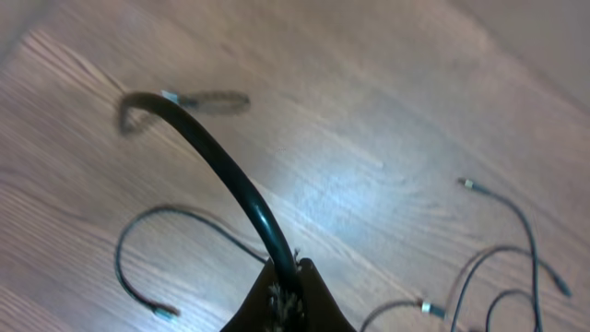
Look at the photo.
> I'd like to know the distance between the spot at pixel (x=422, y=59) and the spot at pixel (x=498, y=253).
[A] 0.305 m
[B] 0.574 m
[A] 0.305 m
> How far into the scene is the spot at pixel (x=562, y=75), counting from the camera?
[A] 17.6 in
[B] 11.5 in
[A] 17.6 in
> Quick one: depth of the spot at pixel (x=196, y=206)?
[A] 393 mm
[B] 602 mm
[A] 393 mm
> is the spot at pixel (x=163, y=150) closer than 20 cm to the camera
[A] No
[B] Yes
[A] No
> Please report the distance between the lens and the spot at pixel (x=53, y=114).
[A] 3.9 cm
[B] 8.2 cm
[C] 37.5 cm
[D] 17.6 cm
[C] 37.5 cm
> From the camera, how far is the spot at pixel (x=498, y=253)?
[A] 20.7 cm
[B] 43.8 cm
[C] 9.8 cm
[B] 43.8 cm
